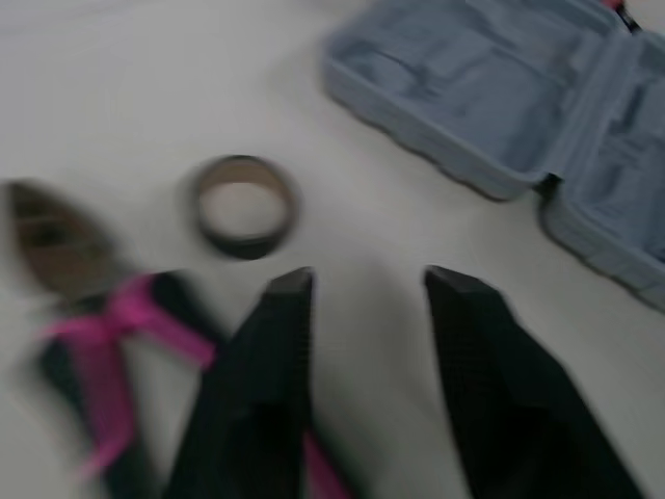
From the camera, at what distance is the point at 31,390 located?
0.113 m

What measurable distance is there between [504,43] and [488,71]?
3.7 centimetres

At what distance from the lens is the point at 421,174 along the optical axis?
0.617 ft

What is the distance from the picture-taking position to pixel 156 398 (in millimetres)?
117

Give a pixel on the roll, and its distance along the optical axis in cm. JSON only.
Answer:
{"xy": [243, 205], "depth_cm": 16.4}

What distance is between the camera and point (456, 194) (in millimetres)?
186

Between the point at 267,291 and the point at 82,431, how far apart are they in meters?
0.074

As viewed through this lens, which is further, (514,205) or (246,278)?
(514,205)

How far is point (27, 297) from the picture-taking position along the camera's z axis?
124 mm

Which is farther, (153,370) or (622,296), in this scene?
(622,296)

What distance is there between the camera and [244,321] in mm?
72

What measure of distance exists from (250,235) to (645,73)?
0.266m

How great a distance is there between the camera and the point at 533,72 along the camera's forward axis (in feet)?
0.756

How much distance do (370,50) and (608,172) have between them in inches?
5.35

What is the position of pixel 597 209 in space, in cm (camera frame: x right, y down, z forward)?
(12.3, -1.9, 18.9)

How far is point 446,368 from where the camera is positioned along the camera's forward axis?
8.4 centimetres

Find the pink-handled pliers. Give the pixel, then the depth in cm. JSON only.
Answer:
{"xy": [94, 313], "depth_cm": 12.4}

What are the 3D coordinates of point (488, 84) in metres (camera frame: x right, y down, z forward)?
(0.083, -0.088, 0.217)

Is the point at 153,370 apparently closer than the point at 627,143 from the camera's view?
Yes
